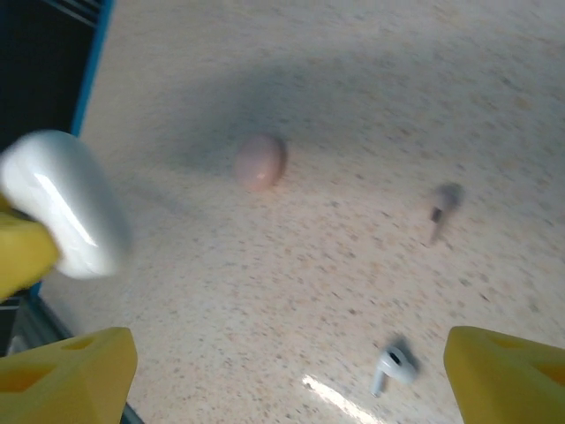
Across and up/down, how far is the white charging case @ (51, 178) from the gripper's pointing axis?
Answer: Left 8.3 centimeters; up 3.1 centimeters.
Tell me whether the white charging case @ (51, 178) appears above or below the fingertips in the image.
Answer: Above.
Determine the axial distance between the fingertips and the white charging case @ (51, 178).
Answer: 4.4 centimeters.
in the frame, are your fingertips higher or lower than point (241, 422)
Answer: Higher.
